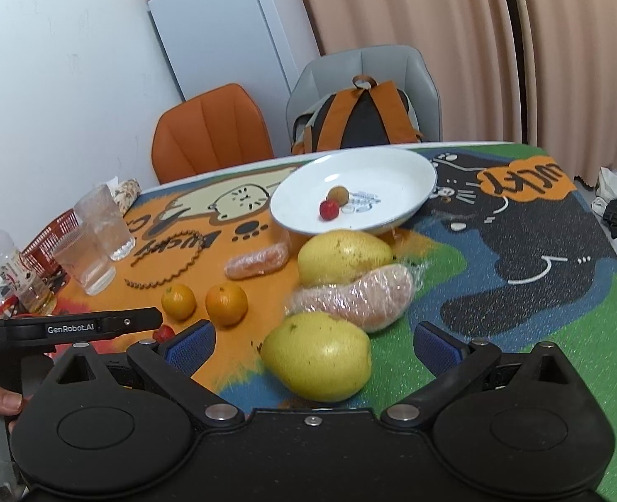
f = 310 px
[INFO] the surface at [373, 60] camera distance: 77.5 cm
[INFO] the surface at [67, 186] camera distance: 74.8 cm
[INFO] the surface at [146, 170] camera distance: 106.1 cm
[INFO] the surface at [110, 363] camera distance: 7.7 cm
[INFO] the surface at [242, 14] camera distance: 88.8 cm
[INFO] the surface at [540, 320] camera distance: 19.4 cm
